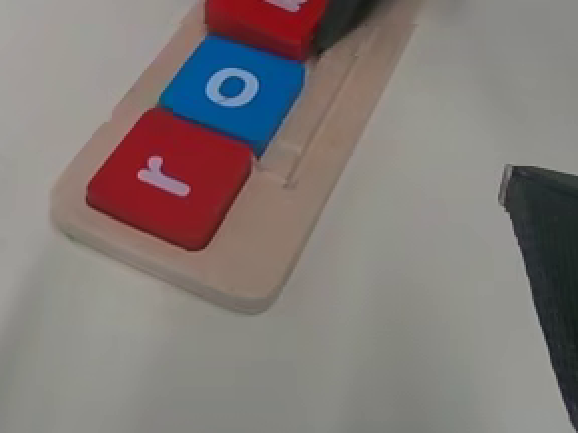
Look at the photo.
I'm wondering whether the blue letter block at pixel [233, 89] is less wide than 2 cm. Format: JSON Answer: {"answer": false}
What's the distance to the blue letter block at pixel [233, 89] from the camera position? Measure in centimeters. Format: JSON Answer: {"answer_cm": 21.6}
